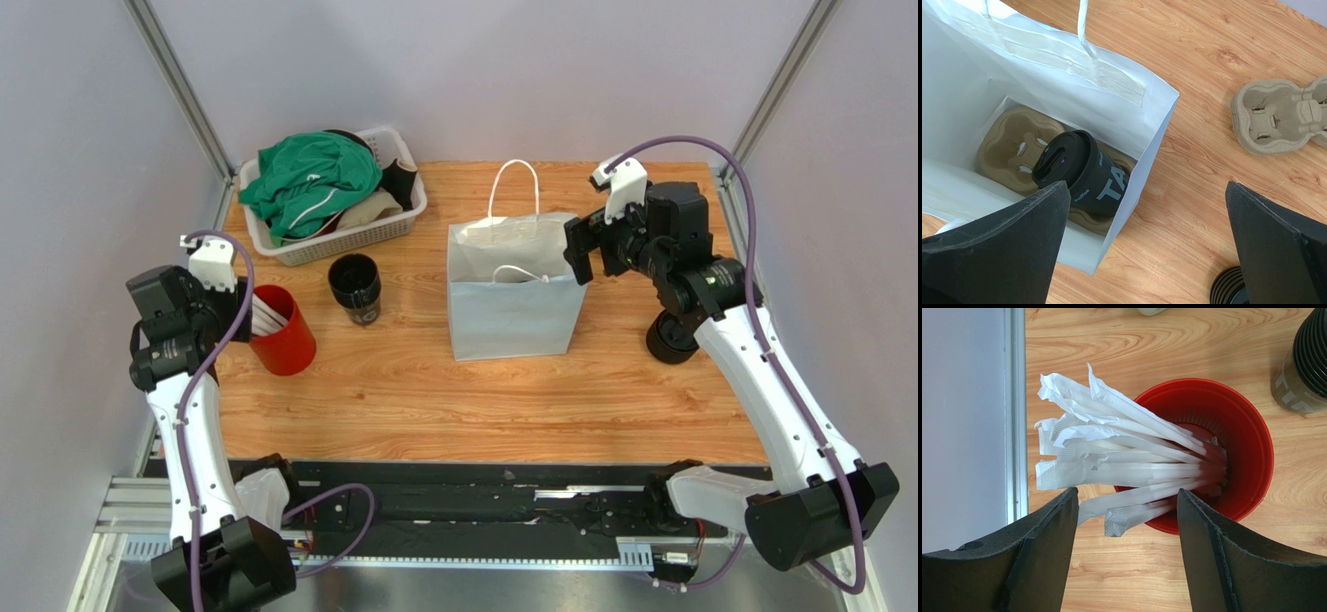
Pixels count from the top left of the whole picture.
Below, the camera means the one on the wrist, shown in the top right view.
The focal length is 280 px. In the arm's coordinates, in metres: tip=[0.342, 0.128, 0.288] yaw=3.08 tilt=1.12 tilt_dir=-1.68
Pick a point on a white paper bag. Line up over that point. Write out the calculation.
White paper bag: at (952, 78)
Where the gripper would land: (1144, 192)
Error right in the image ≈ -0.182 m
Error up in the image ≈ 0.119 m
Image right, in the arm's axes = (cos(yaw), sin(yaw)) = (cos(3.08), sin(3.08)) = (-0.998, 0.062)
Image up, in the arm's axes = (-sin(yaw), cos(yaw)) = (-0.062, -0.998)
Move = error right * image right + error up * image up = -0.182 * (-0.998, 0.062) + 0.119 * (-0.062, -0.998) = (0.174, -0.130) m
New position = tip + move = (0.342, 0.128) + (0.174, -0.130) = (0.516, -0.002) m
Distance to move = sqrt(0.174^2 + (-0.130)^2) = 0.217 m
Lined up before moving (within 0.02 m)? 0.217 >= 0.02, so no
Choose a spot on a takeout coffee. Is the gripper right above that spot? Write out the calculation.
Takeout coffee: at (1083, 171)
Where the gripper would land: (1144, 192)
Error right in the image ≈ -0.053 m
Error up in the image ≈ 0.036 m
Image right, in the arm's axes = (cos(yaw), sin(yaw)) = (cos(3.08), sin(3.08)) = (-0.998, 0.062)
Image up, in the arm's axes = (-sin(yaw), cos(yaw)) = (-0.062, -0.998)
Move = error right * image right + error up * image up = -0.053 * (-0.998, 0.062) + 0.036 * (-0.062, -0.998) = (0.051, -0.039) m
New position = tip + move = (0.342, 0.128) + (0.051, -0.039) = (0.393, 0.089) m
Distance to move = sqrt(0.051^2 + (-0.039)^2) = 0.064 m
Lined up (within 0.02 m)? 0.064 >= 0.02, so no
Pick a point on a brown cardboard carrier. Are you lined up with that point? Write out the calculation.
Brown cardboard carrier: at (1014, 144)
Where the gripper would land: (1144, 192)
Error right in the image ≈ -0.167 m
Error up in the image ≈ 0.091 m
Image right, in the arm's axes = (cos(yaw), sin(yaw)) = (cos(3.08), sin(3.08)) = (-0.998, 0.062)
Image up, in the arm's axes = (-sin(yaw), cos(yaw)) = (-0.062, -0.998)
Move = error right * image right + error up * image up = -0.167 * (-0.998, 0.062) + 0.091 * (-0.062, -0.998) = (0.161, -0.101) m
New position = tip + move = (0.342, 0.128) + (0.161, -0.101) = (0.503, 0.027) m
Distance to move = sqrt(0.161^2 + (-0.101)^2) = 0.190 m
Lined up (within 0.02 m)? 0.190 >= 0.02, so no
